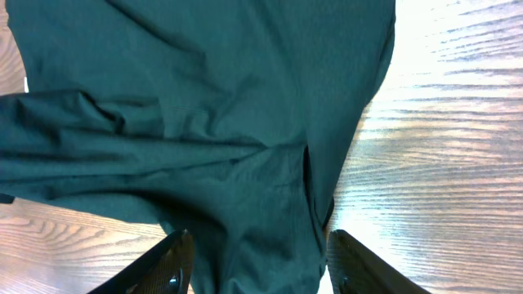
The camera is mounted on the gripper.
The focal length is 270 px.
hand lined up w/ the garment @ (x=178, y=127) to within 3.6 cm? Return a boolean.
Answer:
false
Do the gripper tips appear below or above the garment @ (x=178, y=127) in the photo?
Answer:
below
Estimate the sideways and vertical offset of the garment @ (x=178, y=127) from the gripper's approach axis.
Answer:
8.2 cm to the left / 2.3 cm down
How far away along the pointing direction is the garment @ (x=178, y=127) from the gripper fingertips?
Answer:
17.7 cm
